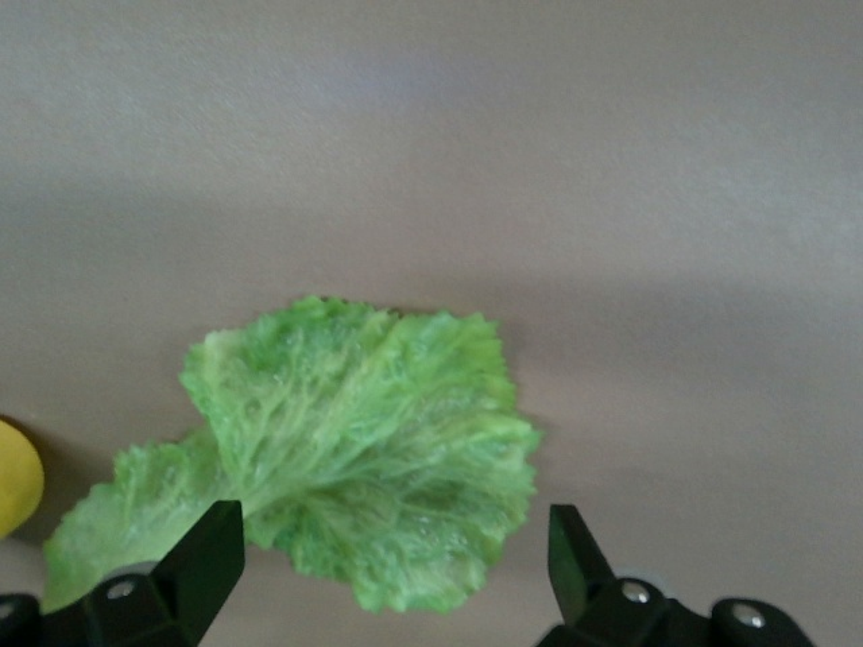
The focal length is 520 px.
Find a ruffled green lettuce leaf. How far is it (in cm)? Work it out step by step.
Location: (366, 446)
Edge pixels: (119, 453), (530, 456)
Apparent size = sqrt((530 - 119)^2 + (456 - 453)^2) = 411 px
Actual size ≈ 13.6 cm
Depth = focal length * actual size / apparent size = 520 * 13.6 / 411 = 17.2 cm
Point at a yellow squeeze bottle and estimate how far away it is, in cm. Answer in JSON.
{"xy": [15, 472], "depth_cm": 17.6}
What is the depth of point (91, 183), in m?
0.17
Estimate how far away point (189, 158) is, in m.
0.17
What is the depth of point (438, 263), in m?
0.17
